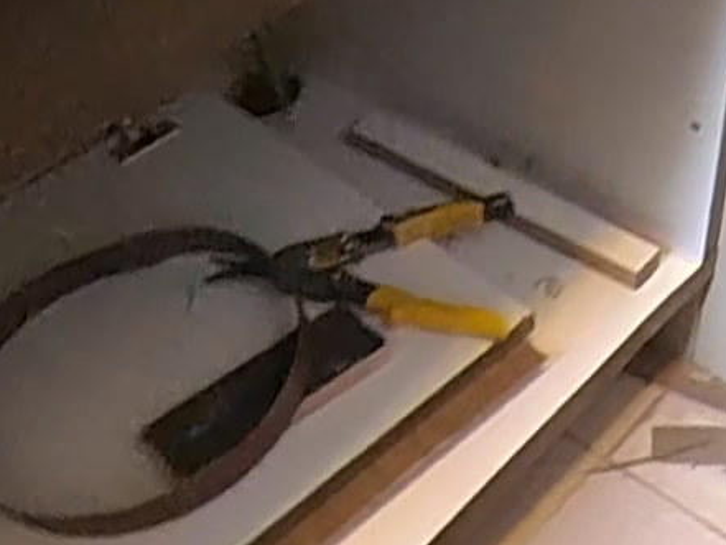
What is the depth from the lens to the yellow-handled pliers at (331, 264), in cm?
79.2
